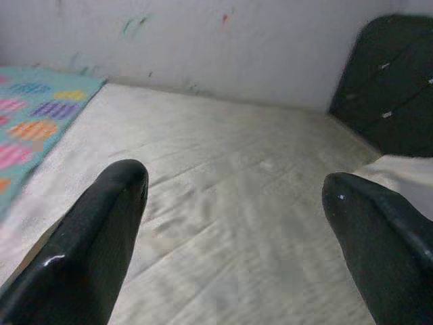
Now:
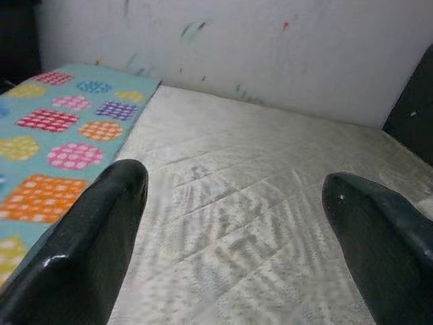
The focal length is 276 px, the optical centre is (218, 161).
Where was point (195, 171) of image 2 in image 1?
hidden
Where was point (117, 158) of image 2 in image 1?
[48, 157]
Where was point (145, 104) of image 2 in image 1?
[86, 103]
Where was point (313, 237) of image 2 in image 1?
[242, 214]
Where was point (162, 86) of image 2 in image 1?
[108, 84]
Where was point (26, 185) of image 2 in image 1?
out of view
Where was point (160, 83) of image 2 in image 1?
[106, 81]
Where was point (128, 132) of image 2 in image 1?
[63, 131]
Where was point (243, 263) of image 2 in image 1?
[167, 242]
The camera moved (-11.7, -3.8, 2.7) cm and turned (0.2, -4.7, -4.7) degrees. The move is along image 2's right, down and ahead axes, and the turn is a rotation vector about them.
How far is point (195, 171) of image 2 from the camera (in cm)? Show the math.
In image 1: hidden, so can't triangulate
Estimated depth ≈ 75.5 cm
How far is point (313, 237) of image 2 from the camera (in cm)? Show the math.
In image 1: (242, 214)
Lens distortion: small
Without the rotation = (242, 214) rotated by (-0.2, 4.7, 4.7) degrees = (260, 218)
Shift in x = 260 − 313 = -53 px
Pixels from centre = 260 − 218 = 42 px
Depth = (focal length × move right − pixels from centre × move ahead) ÷ shift = (276 × (-11.7) − 42 × 2.7) ÷ (-53) = (-3229.2 − 113.4) ÷ (-53) = -3342.6 ÷ (-53) = 63.1 cm
